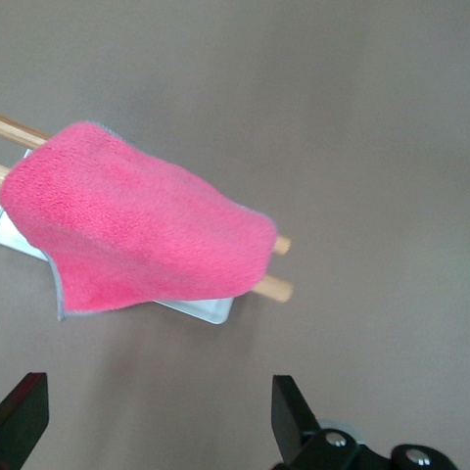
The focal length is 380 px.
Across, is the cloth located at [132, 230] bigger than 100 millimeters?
Yes
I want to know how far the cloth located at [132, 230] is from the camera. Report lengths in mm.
Seen from the camera, the cloth located at [132, 230] lies at a depth of 237 millimeters.
